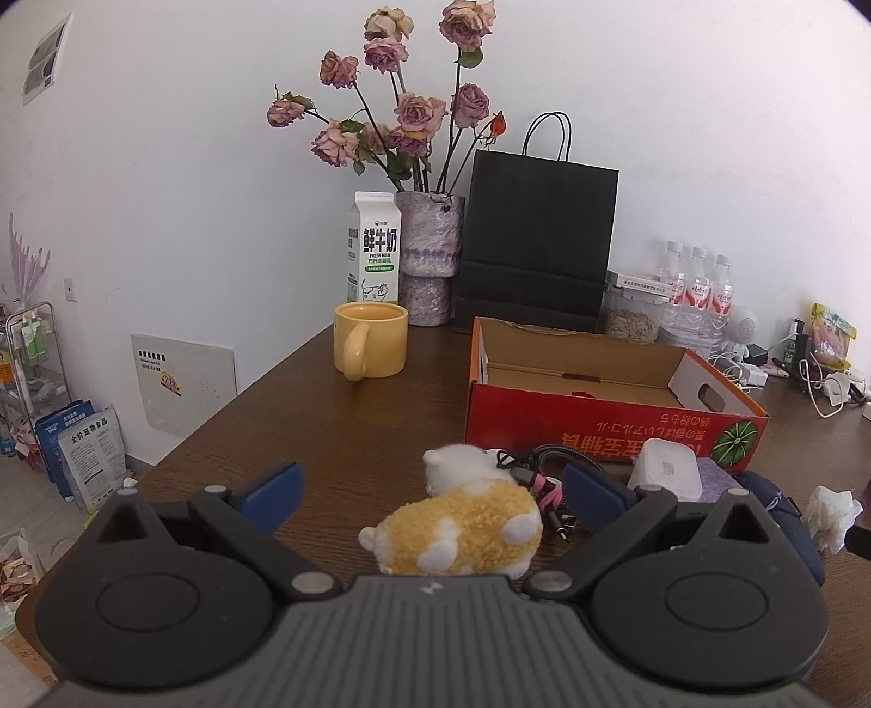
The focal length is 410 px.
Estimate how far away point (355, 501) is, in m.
0.29
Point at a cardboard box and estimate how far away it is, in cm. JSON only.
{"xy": [570, 407], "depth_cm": 33.6}
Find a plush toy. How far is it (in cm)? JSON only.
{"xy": [479, 522], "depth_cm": 21.5}
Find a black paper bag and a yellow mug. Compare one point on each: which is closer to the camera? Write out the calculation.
Black paper bag: at (539, 219), depth ~ 63.9 cm
Yellow mug: at (370, 333), depth ~ 47.8 cm
Depths: 47.8 < 63.9
Closer to the camera: yellow mug
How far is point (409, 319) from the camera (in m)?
0.73
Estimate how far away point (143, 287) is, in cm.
93.9
